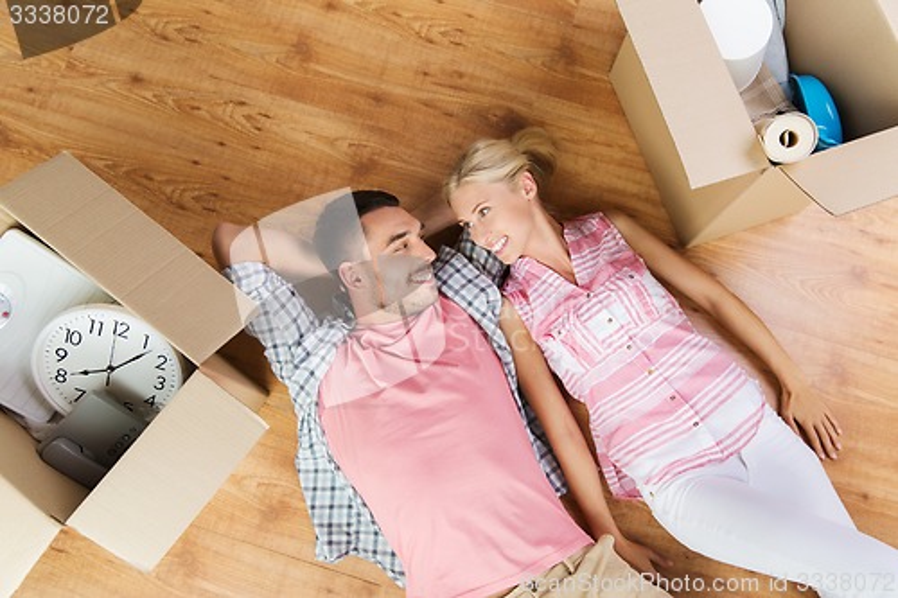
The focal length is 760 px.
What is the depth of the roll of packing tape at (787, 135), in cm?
99.2
